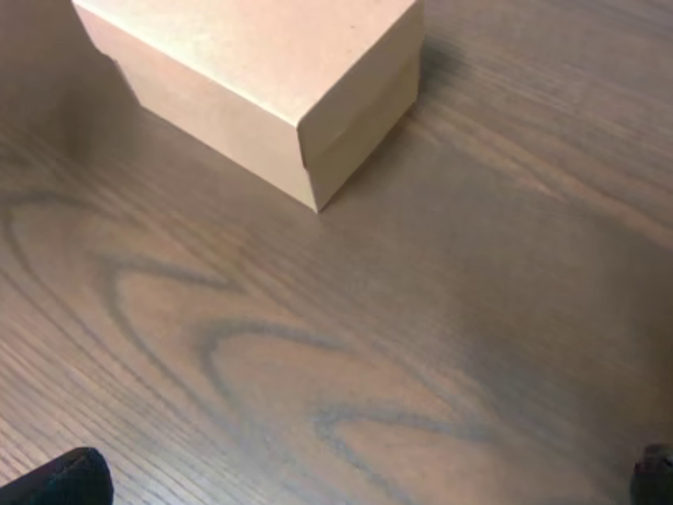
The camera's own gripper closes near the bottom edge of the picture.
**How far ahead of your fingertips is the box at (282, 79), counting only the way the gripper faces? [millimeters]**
268 mm

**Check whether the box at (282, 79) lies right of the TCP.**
no

